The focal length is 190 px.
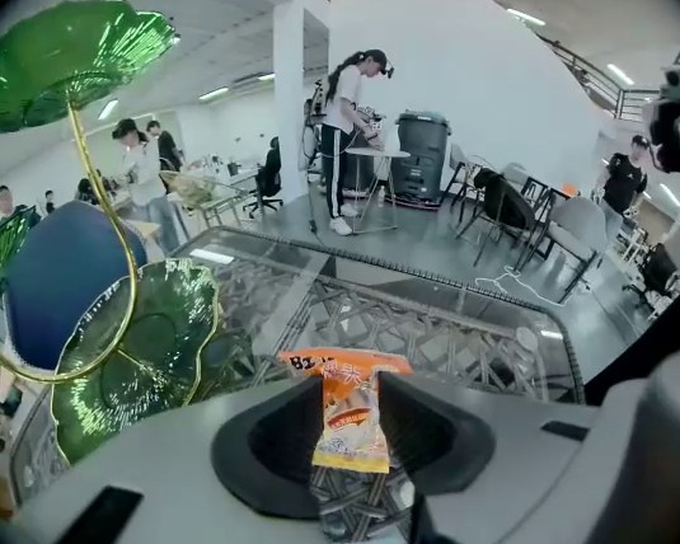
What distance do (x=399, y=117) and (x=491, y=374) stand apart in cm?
238.8

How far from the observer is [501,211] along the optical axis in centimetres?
111.2

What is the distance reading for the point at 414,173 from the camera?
1928 millimetres

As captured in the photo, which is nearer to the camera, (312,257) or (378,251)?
(312,257)

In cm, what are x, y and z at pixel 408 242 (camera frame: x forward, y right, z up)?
(156.1, 57.8, 25.7)

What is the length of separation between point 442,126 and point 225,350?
94.28 inches

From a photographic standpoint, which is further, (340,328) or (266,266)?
(266,266)

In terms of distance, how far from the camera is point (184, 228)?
1.486 meters

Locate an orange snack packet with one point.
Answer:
[353,416]

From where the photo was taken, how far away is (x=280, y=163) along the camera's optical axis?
2.295 metres

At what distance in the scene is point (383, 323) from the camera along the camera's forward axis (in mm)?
198

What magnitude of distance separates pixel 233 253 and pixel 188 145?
7.367 meters

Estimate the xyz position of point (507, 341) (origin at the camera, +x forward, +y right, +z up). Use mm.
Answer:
(165, 188, -76)

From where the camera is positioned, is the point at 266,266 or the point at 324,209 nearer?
the point at 266,266

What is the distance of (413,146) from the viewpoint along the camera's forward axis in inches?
69.61

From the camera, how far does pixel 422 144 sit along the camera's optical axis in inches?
67.39

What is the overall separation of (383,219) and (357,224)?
30.4 cm

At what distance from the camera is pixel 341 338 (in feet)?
0.608
